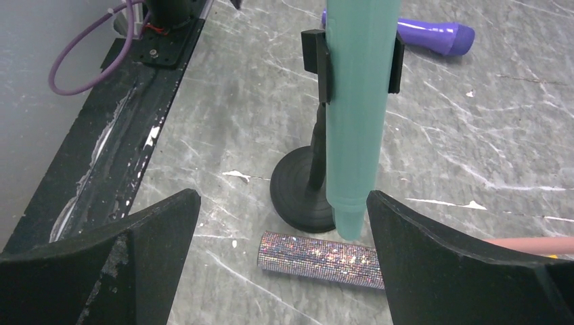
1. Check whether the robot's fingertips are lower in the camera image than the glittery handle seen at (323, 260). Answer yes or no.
No.
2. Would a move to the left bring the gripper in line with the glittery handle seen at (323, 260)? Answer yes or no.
no
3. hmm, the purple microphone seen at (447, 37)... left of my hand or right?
That's right.
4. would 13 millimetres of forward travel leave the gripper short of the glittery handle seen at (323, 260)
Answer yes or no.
yes
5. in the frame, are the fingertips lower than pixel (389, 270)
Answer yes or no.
No.
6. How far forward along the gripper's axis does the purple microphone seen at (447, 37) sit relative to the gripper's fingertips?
Approximately 342 millimetres.
